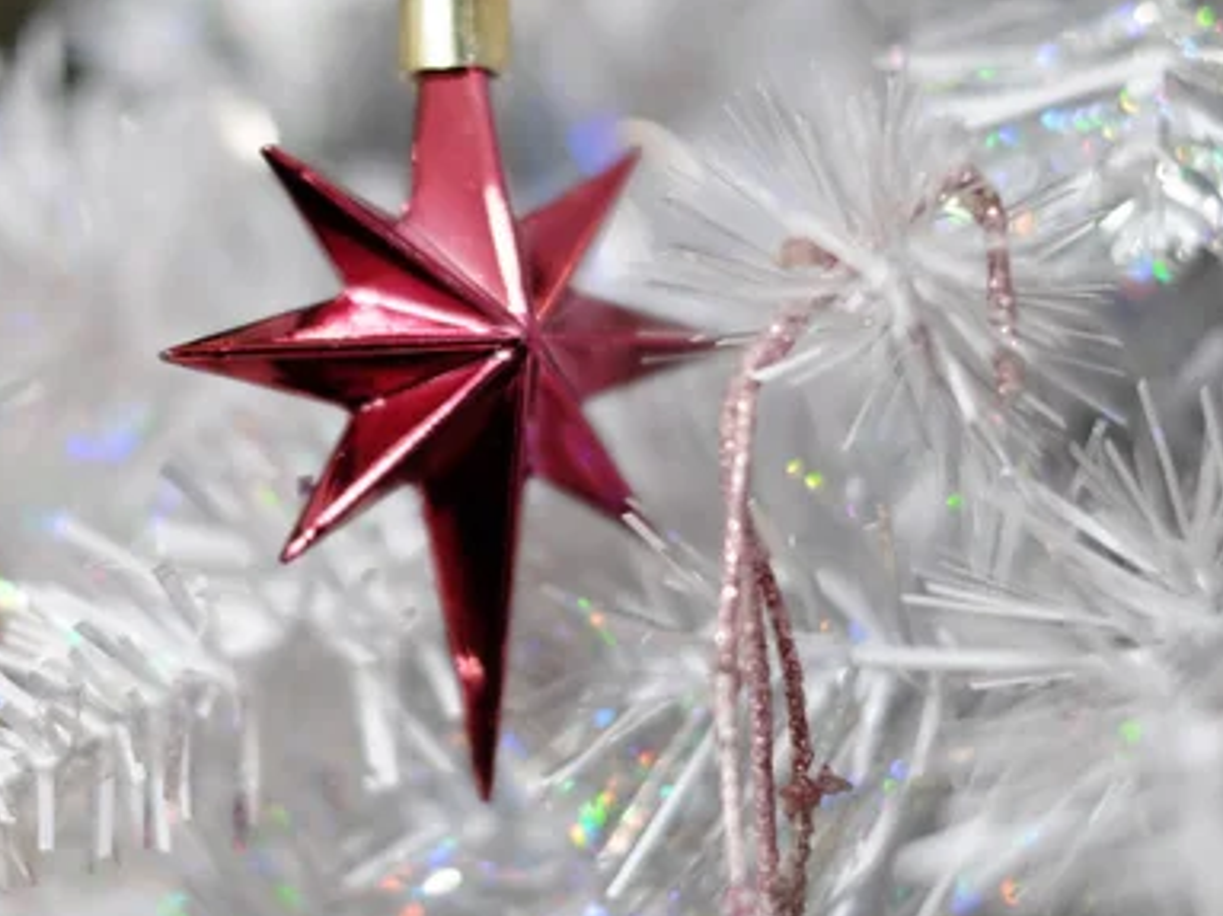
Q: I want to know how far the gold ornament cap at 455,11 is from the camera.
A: Approx. 22.8 cm.
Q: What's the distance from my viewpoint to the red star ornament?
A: Approx. 21.3 cm.
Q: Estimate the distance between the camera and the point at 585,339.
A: Approx. 21.9 cm.
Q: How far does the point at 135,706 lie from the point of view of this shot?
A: Approx. 21.5 cm.
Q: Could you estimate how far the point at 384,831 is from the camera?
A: Approx. 24.7 cm.
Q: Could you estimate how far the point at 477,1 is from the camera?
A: Approx. 22.9 cm.
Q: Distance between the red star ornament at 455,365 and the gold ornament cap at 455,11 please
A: Approx. 4.1 cm.
